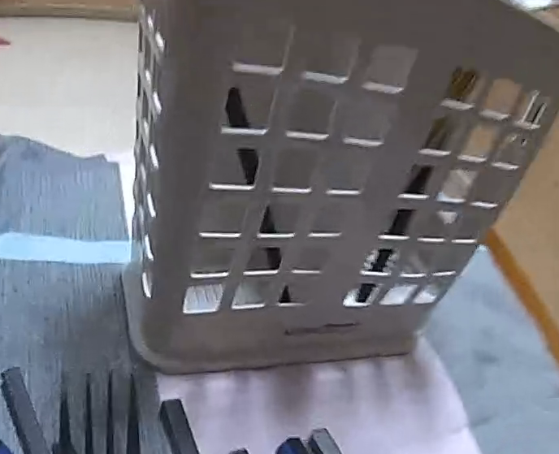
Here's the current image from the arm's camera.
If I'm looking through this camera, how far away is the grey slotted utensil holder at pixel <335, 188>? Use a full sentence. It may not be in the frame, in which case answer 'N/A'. The distance from the camera to the grey slotted utensil holder at pixel <335, 188> is 150 mm.
